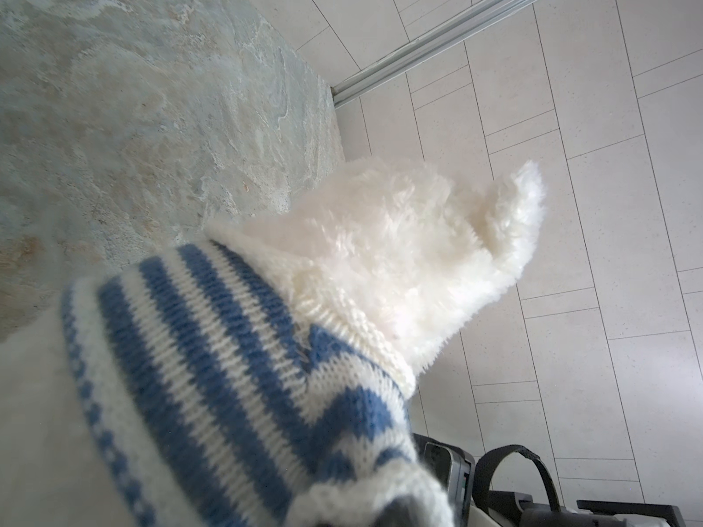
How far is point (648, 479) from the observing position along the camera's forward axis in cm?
51.5

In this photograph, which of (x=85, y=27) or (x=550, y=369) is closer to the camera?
(x=85, y=27)

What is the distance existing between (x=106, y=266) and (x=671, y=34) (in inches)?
34.35

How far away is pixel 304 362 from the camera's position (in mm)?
78

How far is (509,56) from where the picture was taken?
2.027 ft

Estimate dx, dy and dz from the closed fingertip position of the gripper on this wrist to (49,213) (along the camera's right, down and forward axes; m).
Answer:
(-0.211, -0.088, 0.123)

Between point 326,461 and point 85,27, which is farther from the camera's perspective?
point 85,27

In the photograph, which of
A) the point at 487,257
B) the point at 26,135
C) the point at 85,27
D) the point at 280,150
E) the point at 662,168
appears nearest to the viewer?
the point at 487,257

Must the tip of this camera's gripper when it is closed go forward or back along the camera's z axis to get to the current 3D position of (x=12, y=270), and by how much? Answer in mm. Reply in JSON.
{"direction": "forward", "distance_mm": 100}

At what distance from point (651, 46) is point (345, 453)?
0.804 m

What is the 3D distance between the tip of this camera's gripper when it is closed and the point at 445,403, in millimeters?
677

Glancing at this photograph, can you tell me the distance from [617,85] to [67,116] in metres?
0.793

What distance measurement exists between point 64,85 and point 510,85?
699mm

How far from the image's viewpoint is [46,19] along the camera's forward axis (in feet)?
0.801

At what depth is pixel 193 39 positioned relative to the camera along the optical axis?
1.227 ft

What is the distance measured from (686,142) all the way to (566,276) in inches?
10.88

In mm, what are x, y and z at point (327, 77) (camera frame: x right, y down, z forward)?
(-54, -408, 721)

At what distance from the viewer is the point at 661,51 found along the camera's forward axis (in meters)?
0.515

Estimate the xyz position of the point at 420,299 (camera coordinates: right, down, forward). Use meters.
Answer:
(0.026, 0.013, 0.109)

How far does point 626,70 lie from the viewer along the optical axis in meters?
0.536

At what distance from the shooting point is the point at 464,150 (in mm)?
657

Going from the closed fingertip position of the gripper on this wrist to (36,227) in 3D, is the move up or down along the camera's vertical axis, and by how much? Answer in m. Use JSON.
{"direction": "up", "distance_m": 0.078}

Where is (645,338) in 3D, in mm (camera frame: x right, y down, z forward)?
(549, 131, 520)

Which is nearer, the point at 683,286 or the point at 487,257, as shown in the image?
the point at 487,257

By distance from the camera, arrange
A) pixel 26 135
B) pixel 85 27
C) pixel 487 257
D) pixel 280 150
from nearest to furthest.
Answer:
pixel 487 257 → pixel 26 135 → pixel 85 27 → pixel 280 150

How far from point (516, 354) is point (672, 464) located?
0.308 meters

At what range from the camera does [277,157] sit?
469 millimetres
